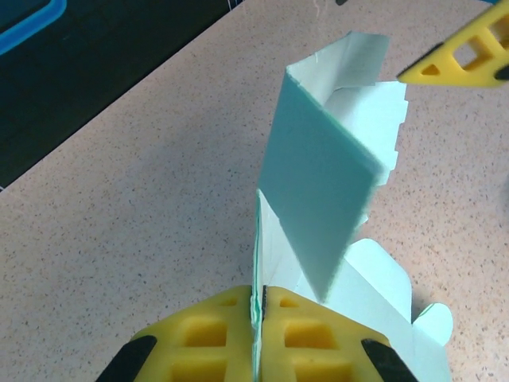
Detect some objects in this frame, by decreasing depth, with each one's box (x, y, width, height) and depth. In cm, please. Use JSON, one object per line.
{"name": "black mat", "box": [0, 0, 229, 187], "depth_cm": 43.9}
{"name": "blue plastic object", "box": [0, 0, 67, 55], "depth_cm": 38.5}

